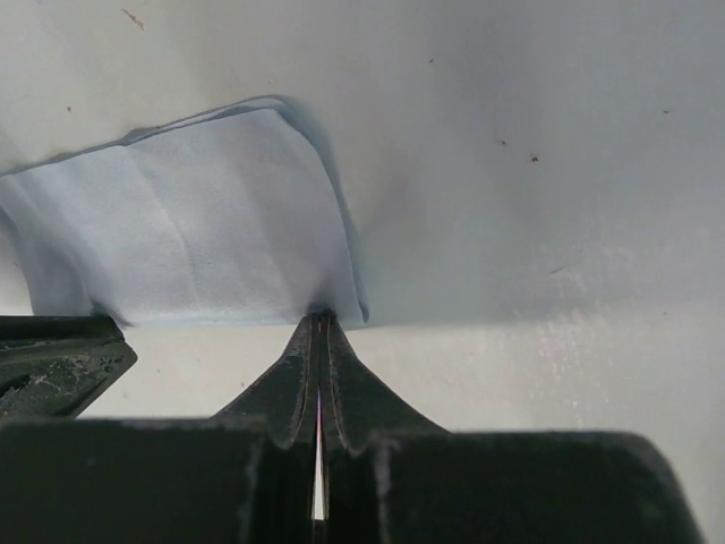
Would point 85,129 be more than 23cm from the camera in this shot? No
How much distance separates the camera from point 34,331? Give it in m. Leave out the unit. 0.159
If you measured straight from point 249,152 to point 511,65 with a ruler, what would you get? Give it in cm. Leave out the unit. 6.7
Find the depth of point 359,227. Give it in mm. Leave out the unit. 132
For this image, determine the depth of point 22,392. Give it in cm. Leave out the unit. 15.2
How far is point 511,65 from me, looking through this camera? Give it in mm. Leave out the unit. 100
